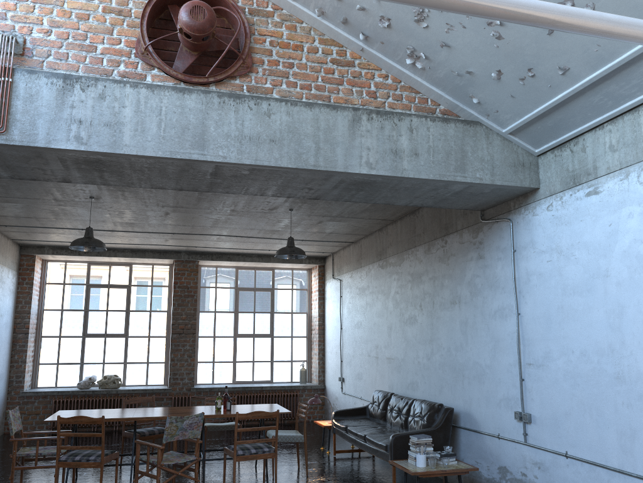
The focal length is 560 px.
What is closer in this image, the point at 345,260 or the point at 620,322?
the point at 620,322

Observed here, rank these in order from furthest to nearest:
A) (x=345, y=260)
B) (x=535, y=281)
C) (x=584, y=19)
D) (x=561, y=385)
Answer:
(x=345, y=260) → (x=535, y=281) → (x=561, y=385) → (x=584, y=19)

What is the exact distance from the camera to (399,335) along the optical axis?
9.18 m

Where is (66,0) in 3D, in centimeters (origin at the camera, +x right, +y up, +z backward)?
(-227, 214, -496)

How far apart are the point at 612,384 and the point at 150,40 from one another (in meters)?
5.24

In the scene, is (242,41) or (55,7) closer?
(55,7)

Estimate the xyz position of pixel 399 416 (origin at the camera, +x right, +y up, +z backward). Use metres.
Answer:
(1.13, -2.54, -8.09)

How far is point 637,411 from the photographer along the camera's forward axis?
4527 mm

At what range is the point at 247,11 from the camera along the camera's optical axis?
17.7ft

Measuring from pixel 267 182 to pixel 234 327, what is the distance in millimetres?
8668

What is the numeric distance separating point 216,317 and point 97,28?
948cm

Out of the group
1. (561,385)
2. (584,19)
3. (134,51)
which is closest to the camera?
(584,19)

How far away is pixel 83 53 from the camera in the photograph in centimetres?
492

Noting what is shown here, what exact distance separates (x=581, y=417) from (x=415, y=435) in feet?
6.71

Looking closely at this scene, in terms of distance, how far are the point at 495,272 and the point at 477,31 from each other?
2942 mm

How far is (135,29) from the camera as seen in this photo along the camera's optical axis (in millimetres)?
5078

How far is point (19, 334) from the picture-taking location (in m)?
11.8

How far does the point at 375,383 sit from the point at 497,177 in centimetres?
554

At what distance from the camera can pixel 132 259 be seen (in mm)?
12754

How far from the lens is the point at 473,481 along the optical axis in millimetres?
6821

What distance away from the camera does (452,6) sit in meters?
2.05

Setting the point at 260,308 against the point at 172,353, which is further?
the point at 260,308

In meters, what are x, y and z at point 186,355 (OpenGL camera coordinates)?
(-3.06, -2.56, -12.59)
